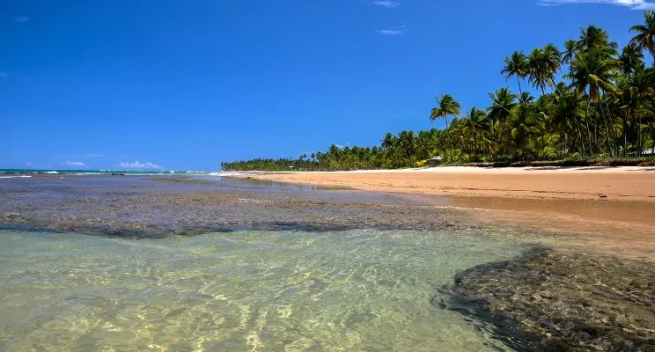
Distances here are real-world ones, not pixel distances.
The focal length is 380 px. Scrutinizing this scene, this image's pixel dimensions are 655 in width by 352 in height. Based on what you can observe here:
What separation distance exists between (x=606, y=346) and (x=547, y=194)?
17.9 metres

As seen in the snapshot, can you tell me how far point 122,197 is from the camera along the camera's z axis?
1736cm

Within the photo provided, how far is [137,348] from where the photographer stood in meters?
2.79

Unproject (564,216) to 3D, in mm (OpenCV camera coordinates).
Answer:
(6552, 1106, 10625)

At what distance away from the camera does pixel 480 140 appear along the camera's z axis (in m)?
74.5

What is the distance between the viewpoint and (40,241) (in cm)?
640

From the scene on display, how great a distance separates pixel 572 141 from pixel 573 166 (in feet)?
121

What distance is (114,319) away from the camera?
3264 mm

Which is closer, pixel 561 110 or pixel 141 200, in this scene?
pixel 141 200

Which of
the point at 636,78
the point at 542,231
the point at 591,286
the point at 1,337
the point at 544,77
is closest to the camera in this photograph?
the point at 1,337

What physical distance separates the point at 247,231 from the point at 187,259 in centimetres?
246

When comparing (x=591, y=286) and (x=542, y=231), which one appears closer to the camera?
(x=591, y=286)

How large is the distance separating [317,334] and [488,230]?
6274 millimetres

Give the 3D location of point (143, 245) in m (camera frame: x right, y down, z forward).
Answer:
(-3.01, 1.15, 6.30)

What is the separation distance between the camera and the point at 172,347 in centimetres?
281

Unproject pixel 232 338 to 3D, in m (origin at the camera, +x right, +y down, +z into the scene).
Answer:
(-0.73, 1.26, 2.97)

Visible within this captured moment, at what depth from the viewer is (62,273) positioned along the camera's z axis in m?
4.58

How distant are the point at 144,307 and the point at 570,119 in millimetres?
55370

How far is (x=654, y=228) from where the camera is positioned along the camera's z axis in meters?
8.05

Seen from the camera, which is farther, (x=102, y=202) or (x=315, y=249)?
(x=102, y=202)

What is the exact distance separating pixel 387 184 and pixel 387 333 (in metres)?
28.2

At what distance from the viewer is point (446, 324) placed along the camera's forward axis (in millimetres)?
3254

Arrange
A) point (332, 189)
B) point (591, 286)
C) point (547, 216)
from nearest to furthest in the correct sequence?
point (591, 286) → point (547, 216) → point (332, 189)
